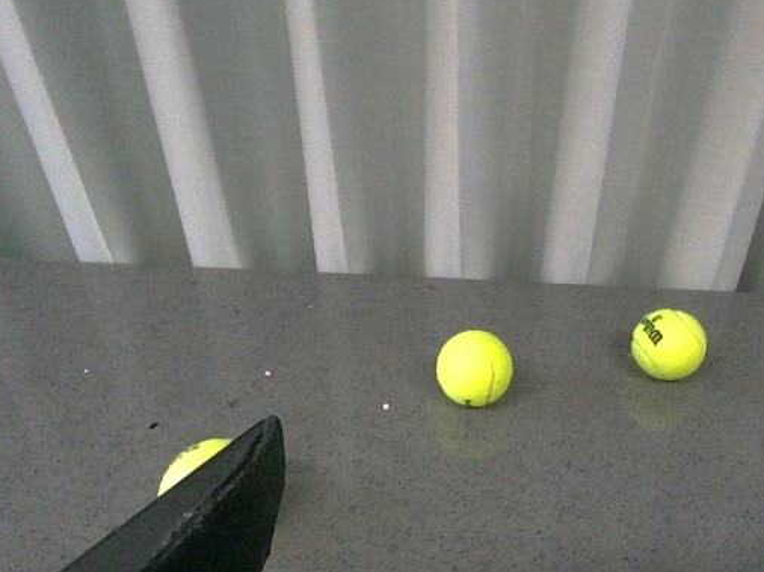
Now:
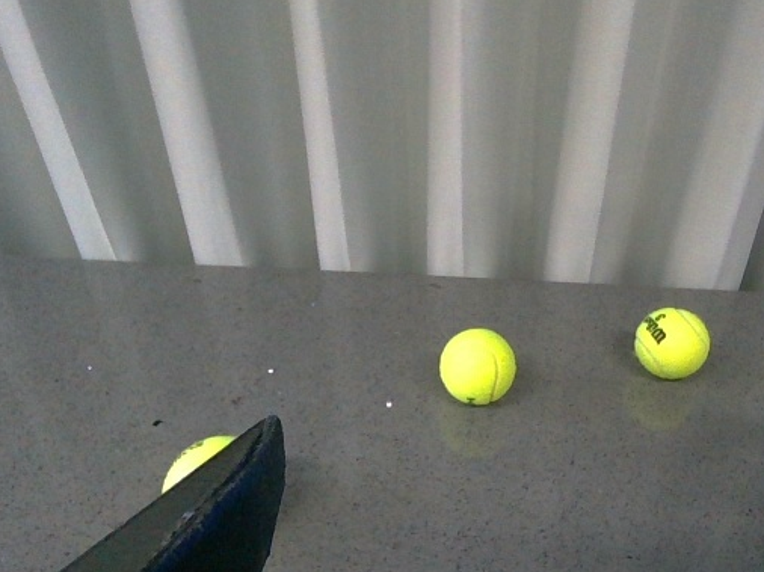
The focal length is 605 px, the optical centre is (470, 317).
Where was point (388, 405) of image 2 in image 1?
[385, 407]
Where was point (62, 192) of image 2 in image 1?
[59, 195]
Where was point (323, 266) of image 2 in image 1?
[321, 268]
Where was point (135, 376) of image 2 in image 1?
[132, 379]
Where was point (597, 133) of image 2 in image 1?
[593, 134]
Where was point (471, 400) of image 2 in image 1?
[468, 402]
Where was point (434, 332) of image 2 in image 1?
[431, 334]
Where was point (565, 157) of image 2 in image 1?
[562, 159]
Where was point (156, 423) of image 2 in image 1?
[152, 426]
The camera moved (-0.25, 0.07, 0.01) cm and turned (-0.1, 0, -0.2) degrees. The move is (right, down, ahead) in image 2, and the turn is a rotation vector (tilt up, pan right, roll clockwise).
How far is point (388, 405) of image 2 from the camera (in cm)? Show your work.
Same point in image 1: (385, 407)
Lens distortion: small
With the camera's turn undone = (385, 407) rotated by (0.1, 0, 0.2) degrees = (385, 406)
Shift in x = 385 - 388 = -3 px, too small to triangulate
Estimated depth ≈ 53.6 cm
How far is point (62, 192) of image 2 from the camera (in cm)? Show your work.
Same point in image 1: (59, 195)
Lens distortion: small
With the camera's turn undone = (59, 195) rotated by (0.1, 0, 0.2) degrees = (59, 192)
Shift in x = 59 - 62 = -3 px, too small to triangulate
Estimated depth ≈ 70.1 cm
